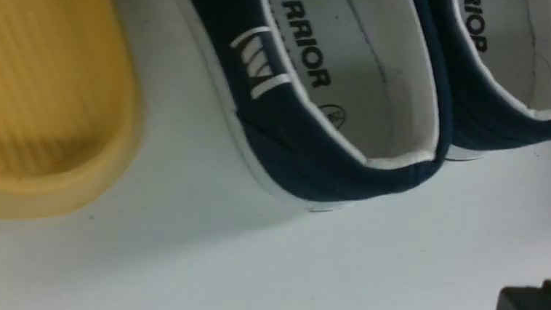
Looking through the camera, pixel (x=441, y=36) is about twenty-three centimetres away.
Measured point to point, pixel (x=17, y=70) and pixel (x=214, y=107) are seven centimetres apart.
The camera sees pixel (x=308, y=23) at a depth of twenty-five centimetres.
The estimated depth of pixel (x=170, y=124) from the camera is twenty-six centimetres.
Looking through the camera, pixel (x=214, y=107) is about twenty-seven centimetres away.
